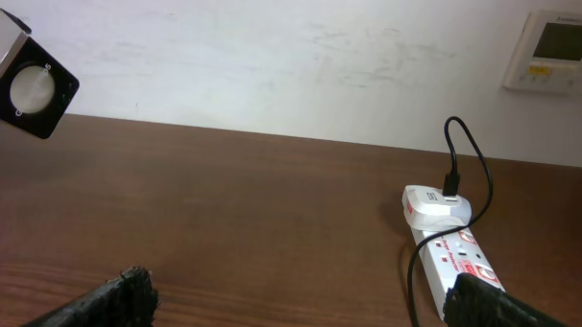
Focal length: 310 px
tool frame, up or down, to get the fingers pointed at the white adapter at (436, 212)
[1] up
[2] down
2
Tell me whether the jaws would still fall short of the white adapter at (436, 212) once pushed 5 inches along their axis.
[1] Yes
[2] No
1
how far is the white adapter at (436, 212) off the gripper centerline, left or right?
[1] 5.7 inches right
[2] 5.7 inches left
1
